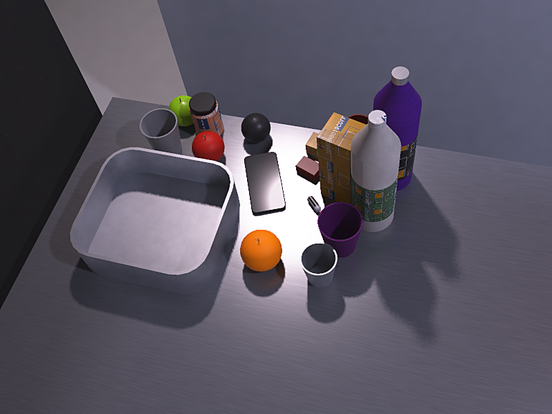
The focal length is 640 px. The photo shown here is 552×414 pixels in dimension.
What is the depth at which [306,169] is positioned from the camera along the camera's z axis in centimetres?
138.2

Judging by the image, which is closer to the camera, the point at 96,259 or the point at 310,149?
the point at 96,259

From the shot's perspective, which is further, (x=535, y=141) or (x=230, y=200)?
(x=535, y=141)

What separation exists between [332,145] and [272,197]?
8.90 inches

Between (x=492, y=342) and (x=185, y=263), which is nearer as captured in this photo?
(x=492, y=342)

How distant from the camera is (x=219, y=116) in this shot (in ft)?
4.72

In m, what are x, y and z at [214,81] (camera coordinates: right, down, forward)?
(-0.189, -0.383, 1.963)

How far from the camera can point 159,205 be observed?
139.1 cm

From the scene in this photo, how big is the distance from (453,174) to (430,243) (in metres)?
0.18

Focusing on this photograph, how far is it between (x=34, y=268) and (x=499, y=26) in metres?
1.18

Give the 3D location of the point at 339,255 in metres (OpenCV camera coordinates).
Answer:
(0.127, 0.097, 1.274)

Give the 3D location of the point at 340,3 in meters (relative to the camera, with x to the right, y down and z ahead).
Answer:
(0.158, -0.498, 1.572)

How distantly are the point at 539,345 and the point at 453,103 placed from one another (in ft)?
2.63

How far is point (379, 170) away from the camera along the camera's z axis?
1.13 metres

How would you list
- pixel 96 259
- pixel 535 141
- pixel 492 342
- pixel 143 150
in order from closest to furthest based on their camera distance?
pixel 492 342
pixel 96 259
pixel 143 150
pixel 535 141

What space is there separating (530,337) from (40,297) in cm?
95.4

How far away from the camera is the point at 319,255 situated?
1252mm

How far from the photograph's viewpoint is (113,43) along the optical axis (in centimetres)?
273.9

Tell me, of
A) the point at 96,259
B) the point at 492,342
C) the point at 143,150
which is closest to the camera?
the point at 492,342

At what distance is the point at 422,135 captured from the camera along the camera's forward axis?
190.6 cm

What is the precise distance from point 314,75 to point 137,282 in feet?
2.74

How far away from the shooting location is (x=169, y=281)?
4.063ft

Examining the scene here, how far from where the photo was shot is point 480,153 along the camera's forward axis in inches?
74.86
